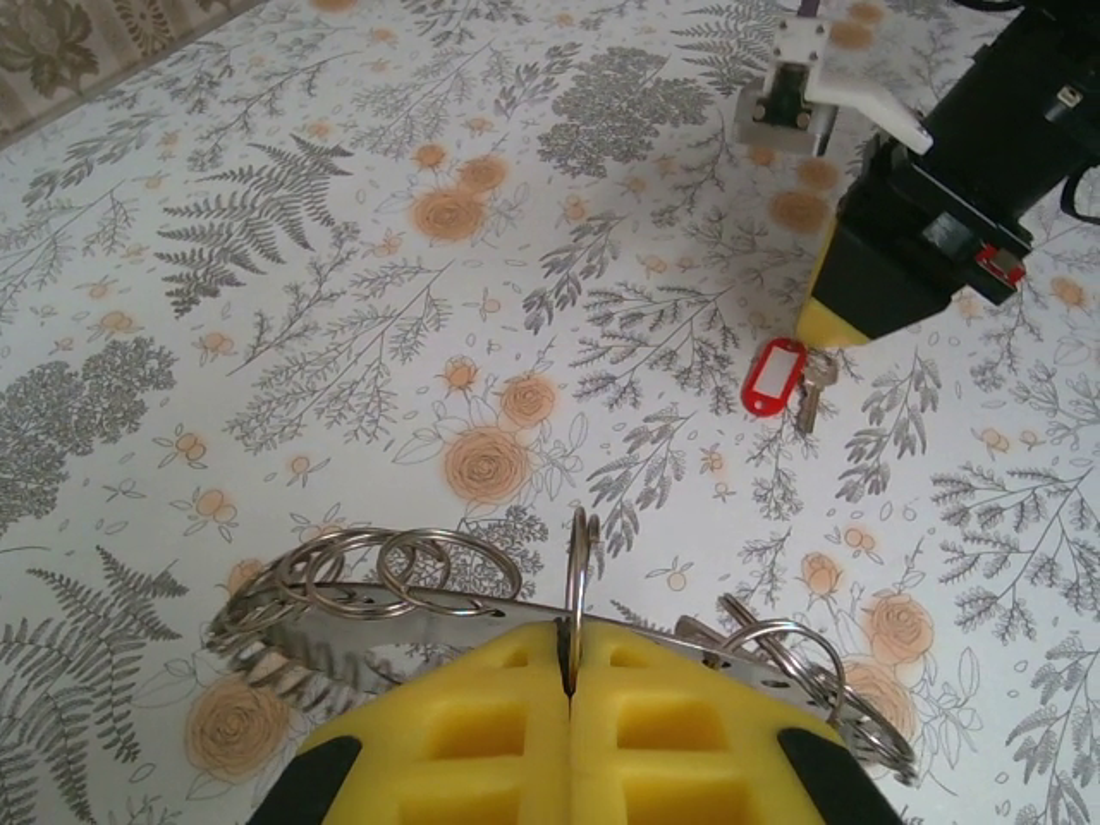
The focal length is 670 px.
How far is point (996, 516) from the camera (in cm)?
31.8
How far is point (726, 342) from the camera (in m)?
0.366
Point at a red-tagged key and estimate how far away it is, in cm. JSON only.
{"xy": [777, 370], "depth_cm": 35.0}
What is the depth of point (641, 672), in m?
0.075
